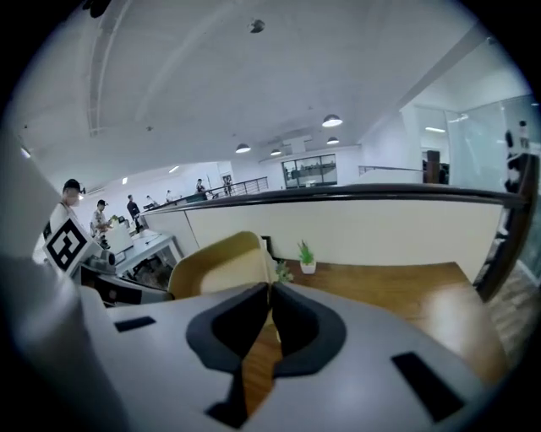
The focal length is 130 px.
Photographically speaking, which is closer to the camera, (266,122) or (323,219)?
(323,219)

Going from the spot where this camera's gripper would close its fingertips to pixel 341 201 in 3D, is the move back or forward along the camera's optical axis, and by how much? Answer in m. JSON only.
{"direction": "forward", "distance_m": 0.278}

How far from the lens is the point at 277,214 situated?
19.90 inches

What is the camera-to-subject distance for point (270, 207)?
20.06 inches

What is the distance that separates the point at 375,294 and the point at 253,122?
516.5cm

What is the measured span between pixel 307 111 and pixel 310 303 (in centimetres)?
510.8

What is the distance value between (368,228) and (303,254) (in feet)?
0.79

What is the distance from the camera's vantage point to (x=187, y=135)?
3.06m

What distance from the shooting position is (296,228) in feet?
1.60

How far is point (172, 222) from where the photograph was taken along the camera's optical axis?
104.0cm

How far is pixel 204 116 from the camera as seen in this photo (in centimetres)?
277.8

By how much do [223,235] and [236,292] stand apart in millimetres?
669

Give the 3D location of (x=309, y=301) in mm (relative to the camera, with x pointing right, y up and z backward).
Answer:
(25, -52, -72)

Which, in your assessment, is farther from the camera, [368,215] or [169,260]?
[169,260]

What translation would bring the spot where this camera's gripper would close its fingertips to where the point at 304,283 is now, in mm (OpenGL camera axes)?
(125, -170, -307)

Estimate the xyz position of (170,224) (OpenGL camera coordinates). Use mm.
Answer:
(-1014, -45, -1097)

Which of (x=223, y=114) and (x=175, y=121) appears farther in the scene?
(x=223, y=114)

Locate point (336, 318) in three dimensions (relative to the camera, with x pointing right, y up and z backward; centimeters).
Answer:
(3.4, -5.2, -5.3)

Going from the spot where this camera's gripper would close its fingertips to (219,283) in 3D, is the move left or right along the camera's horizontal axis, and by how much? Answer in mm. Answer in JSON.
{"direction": "left", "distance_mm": 64}

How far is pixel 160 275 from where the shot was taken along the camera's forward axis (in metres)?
1.66

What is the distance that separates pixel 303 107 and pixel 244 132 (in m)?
2.35

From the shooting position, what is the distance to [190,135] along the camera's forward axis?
3.14 metres

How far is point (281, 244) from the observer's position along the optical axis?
547 millimetres

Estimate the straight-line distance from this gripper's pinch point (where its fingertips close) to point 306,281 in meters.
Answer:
0.38

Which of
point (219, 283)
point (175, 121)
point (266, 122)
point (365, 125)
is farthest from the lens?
point (266, 122)

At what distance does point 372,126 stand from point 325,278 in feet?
15.54

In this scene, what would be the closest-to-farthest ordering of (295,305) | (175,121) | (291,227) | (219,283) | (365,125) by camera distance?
1. (295,305)
2. (219,283)
3. (291,227)
4. (175,121)
5. (365,125)
